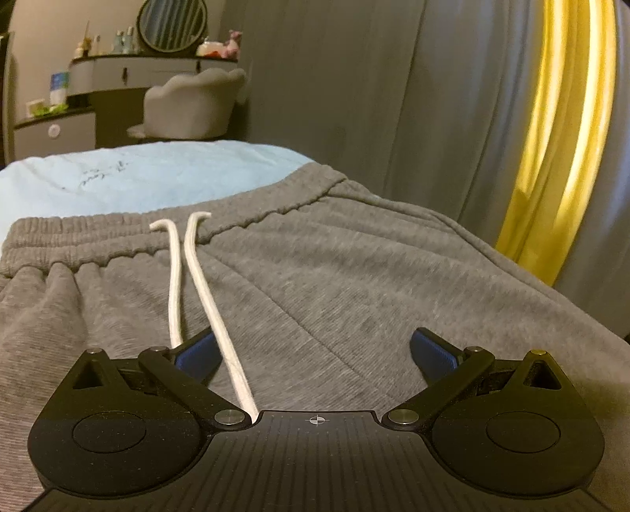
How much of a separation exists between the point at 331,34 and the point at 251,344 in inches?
47.55

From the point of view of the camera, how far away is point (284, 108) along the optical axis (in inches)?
44.91

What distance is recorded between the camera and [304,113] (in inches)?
43.04

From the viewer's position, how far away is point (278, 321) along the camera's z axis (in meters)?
0.144

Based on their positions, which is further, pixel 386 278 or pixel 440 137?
pixel 440 137

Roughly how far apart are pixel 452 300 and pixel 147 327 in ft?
0.620

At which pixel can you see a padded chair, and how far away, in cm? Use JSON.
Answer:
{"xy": [193, 104], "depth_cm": 97.0}

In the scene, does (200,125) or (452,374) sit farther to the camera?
(200,125)

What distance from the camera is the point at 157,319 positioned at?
129 millimetres

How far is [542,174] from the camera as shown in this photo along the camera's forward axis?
2.268ft

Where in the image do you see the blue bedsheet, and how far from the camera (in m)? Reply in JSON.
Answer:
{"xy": [138, 177], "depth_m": 0.266}

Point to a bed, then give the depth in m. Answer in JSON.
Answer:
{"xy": [117, 181], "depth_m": 0.250}

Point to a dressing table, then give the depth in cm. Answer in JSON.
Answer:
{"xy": [130, 73], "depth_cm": 88.1}

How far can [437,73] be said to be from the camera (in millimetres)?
769

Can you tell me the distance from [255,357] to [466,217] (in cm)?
96.8

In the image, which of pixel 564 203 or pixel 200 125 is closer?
pixel 564 203

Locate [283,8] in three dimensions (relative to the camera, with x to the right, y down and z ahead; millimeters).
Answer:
(-142, -1157, 982)

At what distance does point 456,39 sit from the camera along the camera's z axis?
680mm

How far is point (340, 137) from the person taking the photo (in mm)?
1044

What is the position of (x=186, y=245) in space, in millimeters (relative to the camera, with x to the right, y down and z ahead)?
(-77, -8, 164)

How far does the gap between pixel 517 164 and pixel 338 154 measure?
0.660 metres

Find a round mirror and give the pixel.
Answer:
(172, 25)
